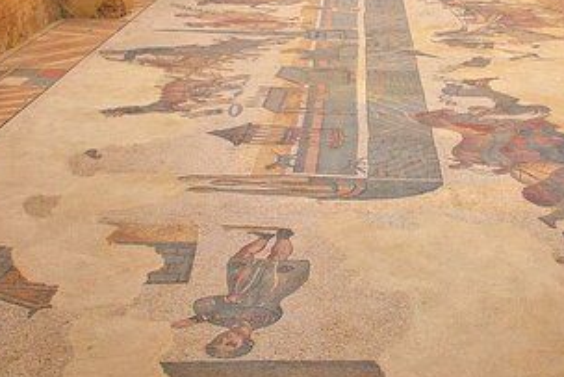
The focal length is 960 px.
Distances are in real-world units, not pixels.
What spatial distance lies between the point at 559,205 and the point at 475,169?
18.6 inches

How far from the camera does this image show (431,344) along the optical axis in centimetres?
277

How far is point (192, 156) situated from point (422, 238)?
4.20 ft

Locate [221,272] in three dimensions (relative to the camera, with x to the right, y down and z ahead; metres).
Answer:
(-0.20, 0.27, 3.23)

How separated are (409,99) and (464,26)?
203cm

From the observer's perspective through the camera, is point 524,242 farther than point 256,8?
No

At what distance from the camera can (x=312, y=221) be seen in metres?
3.60

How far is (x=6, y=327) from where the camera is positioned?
2.92 metres

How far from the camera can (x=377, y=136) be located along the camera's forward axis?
4.56m

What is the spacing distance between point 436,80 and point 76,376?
338 cm

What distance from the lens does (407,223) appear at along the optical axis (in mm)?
3572

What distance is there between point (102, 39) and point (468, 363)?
176 inches

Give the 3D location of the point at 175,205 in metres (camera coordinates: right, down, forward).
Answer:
(-0.41, 0.06, 3.77)

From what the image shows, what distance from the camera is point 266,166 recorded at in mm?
4175

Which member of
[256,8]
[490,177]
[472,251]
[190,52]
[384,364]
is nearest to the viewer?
[384,364]

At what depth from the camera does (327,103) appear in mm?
5122

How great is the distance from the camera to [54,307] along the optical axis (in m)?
3.03

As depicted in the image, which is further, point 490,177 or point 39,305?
point 490,177

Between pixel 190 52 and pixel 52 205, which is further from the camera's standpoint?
pixel 190 52

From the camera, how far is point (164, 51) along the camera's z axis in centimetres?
624

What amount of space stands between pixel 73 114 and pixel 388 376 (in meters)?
2.80

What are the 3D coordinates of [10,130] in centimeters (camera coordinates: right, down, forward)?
(-128, -28, 468)

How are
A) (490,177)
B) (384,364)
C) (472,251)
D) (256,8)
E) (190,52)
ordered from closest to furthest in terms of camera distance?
1. (384,364)
2. (472,251)
3. (490,177)
4. (190,52)
5. (256,8)
